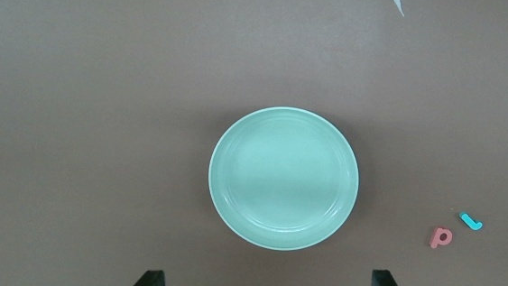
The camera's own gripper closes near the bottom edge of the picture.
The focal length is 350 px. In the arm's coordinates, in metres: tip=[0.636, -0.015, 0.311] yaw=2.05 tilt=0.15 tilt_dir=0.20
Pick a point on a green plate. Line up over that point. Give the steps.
Green plate: pixel (284, 178)
Spot straight below the gripper: (293, 137)
Offset right in the picture ~ -0.014 m
Offset up in the picture ~ -0.057 m
Picture right, in the arm's axes = (cos(yaw), sin(yaw)) = (cos(2.05), sin(2.05)) = (-0.461, 0.887)
Picture up, in the arm's axes = (-sin(yaw), cos(yaw)) = (-0.887, -0.461)
Move = offset right * picture right + offset up * picture up = -0.014 * (-0.461, 0.887) + (-0.057) * (-0.887, -0.461) = (0.057, 0.014) m
New position = tip + move = (0.636, -0.015) + (0.057, 0.014) = (0.693, -0.001) m
Length of the move = sqrt(0.057**2 + 0.014**2) = 0.059 m
Lined up before moving (within 0.02 m)? 0.059 >= 0.02, so no
